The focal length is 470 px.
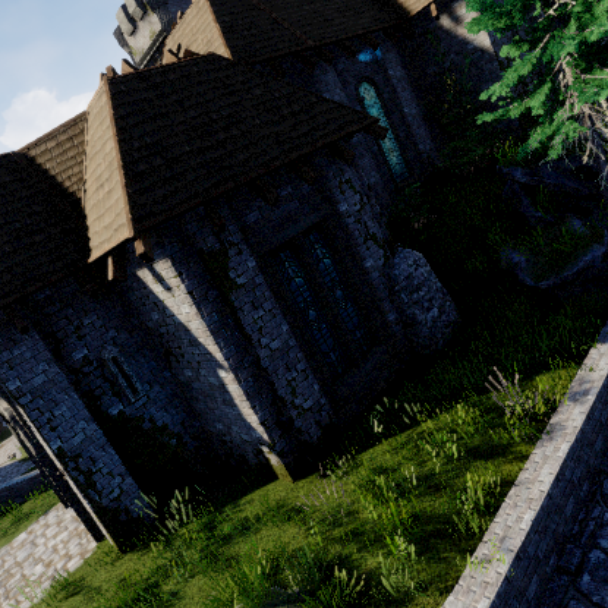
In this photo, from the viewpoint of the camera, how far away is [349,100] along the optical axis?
54.0ft

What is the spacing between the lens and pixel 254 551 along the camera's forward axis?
8.43m

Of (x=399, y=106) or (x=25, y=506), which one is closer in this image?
(x=25, y=506)

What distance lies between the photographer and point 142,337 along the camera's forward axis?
36.2 ft

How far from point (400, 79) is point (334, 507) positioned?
1588 centimetres

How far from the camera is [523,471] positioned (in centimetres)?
752

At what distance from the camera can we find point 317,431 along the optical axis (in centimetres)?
998

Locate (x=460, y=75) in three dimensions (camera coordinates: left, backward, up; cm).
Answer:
(-592, -1817, 872)

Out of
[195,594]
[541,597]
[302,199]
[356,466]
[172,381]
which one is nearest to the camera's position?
[541,597]

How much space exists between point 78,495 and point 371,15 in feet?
60.1

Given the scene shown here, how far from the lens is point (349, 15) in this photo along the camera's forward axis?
17014mm

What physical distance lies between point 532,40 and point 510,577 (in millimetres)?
12827

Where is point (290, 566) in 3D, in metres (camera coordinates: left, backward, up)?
(0.24, -7.72, -4.33)

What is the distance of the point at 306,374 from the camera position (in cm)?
996

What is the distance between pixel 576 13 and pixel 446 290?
22.8ft

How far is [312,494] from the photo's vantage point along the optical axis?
9.18m

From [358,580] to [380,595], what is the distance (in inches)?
18.8

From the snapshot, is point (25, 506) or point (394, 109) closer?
point (25, 506)

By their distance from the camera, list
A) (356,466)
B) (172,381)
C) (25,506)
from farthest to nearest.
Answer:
(25,506)
(172,381)
(356,466)

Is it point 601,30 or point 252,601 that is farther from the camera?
point 601,30

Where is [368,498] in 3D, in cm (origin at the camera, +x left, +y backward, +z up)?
(-110, -823, -340)

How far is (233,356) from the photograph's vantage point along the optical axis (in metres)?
9.11

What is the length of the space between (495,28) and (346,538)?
12584 millimetres
